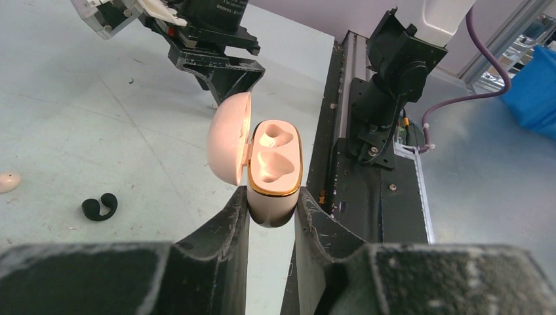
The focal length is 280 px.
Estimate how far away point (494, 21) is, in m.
0.585
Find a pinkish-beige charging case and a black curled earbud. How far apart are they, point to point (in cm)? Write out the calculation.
Pinkish-beige charging case: pixel (271, 155), depth ≈ 11.8 cm
Black curled earbud: pixel (89, 206), depth ≈ 23.6 cm
Difference in the image plane ≈ 16.3 cm
Depth difference = 23.6 - 11.8 = 11.8 cm
Straight-line distance = sqrt(difference in the image plane^2 + depth difference^2) = sqrt(16.3^2 + 11.8^2) = 20.1 cm
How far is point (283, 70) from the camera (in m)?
0.477
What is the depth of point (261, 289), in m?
0.245
